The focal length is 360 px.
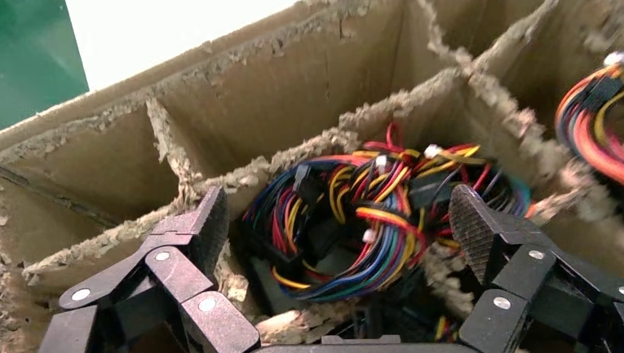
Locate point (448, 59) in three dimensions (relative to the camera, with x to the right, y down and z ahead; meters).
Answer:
(0.080, -0.069, 0.208)

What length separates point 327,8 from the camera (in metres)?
0.22

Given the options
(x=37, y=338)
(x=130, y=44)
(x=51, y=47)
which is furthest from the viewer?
(x=51, y=47)

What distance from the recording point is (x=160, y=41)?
0.61 metres

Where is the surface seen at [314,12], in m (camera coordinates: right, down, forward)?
(0.002, -0.101, 0.219)

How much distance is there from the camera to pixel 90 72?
1.927ft

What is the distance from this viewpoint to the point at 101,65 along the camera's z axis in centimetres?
59.3

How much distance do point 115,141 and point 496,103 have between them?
0.759 ft

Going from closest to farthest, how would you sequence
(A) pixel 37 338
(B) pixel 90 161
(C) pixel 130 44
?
(A) pixel 37 338 < (B) pixel 90 161 < (C) pixel 130 44

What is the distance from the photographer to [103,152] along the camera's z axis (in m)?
0.24

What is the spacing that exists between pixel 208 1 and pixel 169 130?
0.52 metres

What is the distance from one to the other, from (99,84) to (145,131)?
0.43 meters

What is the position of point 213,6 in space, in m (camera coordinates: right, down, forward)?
(-0.176, -0.303, 0.632)

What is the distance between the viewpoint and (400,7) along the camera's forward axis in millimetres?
229

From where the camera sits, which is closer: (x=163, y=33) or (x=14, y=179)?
(x=14, y=179)

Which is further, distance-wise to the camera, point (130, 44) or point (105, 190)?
point (130, 44)

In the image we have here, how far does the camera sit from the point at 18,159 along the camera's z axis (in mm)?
212

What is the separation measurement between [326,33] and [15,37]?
77.01 inches

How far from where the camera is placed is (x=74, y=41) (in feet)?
5.03

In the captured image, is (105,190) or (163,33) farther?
(163,33)

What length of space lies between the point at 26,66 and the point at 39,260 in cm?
173.4

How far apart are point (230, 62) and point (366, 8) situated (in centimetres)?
9.2

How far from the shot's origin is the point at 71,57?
1.49 metres
